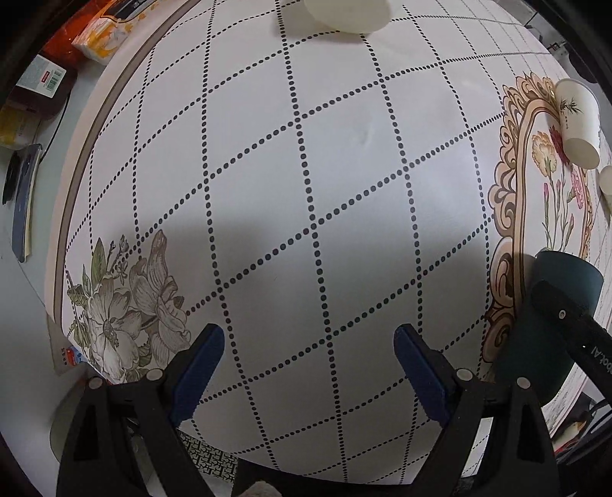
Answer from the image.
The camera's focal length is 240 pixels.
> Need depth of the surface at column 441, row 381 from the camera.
Maybe 0.064 meters.
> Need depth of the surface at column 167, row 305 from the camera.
Maybe 0.126 meters.
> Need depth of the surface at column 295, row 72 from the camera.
Maybe 0.111 meters.
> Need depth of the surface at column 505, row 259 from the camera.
Maybe 0.122 meters.
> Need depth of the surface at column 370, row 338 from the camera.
Maybe 0.128 meters.
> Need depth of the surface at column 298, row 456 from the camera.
Maybe 0.139 meters.
